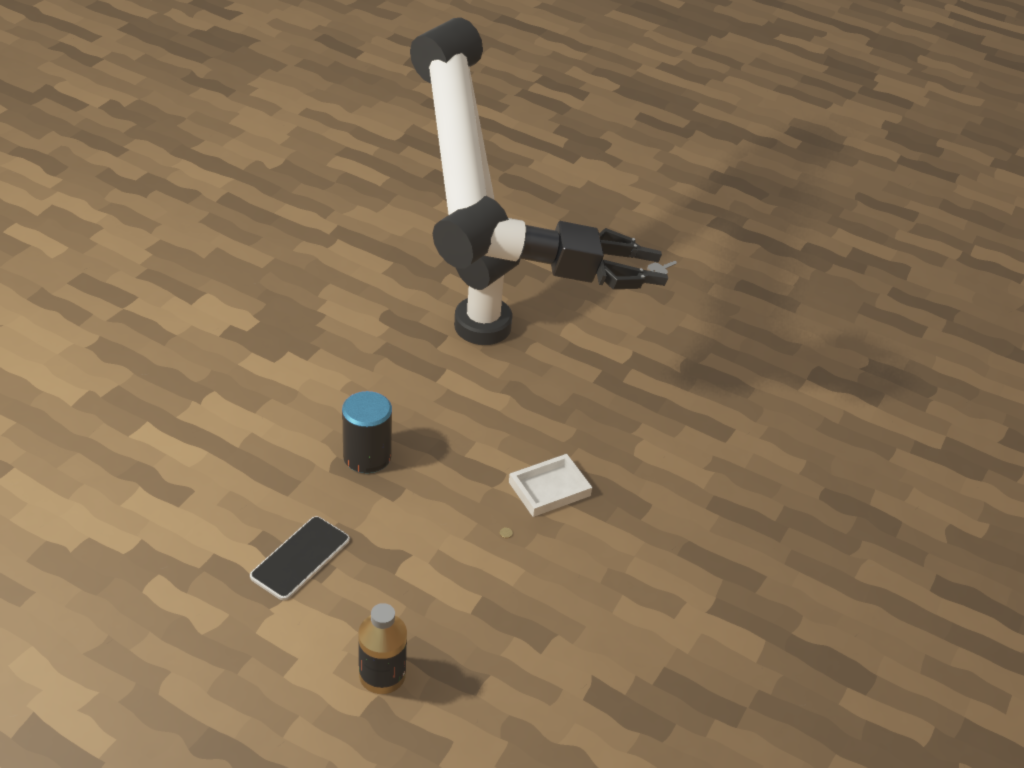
**Question:** What margin of depth does the tray at <550, 485> have over the bottle at <382, 650>? Give it in m.
**Answer:** 0.35 m

**Question:** Length of the straight line joining the phone at <299, 558> and the tray at <550, 485>? Give it in m.
**Answer:** 0.40 m

**Question:** So how far is the can at <367, 431> from the bottle at <382, 650>? Give it in m.
**Answer:** 0.39 m

**Question:** how far away is the can at <367, 431> from the camera in this shot
Give it in m.
**Answer:** 1.96 m

